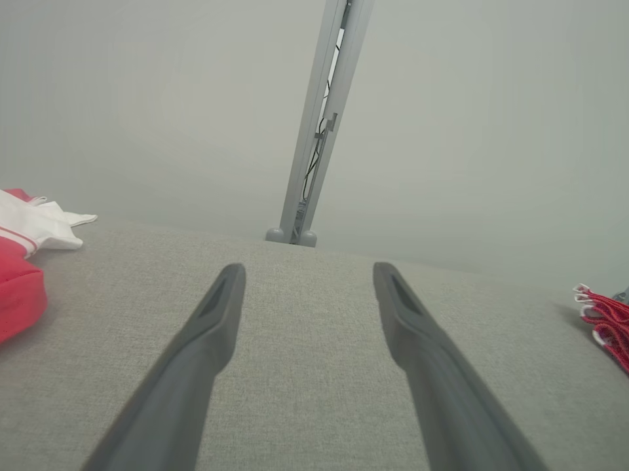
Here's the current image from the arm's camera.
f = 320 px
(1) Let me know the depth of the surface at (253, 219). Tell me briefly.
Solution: The surface at (253, 219) has a depth from the camera of 69.6 cm.
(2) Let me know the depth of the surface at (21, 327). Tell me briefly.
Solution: The surface at (21, 327) has a depth from the camera of 20.3 cm.
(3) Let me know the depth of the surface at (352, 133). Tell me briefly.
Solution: The surface at (352, 133) has a depth from the camera of 63.0 cm.
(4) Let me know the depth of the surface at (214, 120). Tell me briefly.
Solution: The surface at (214, 120) has a depth from the camera of 58.0 cm.
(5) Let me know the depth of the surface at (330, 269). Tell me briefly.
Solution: The surface at (330, 269) has a depth from the camera of 39.1 cm.
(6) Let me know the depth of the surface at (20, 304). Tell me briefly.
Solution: The surface at (20, 304) has a depth from the camera of 20.4 cm.
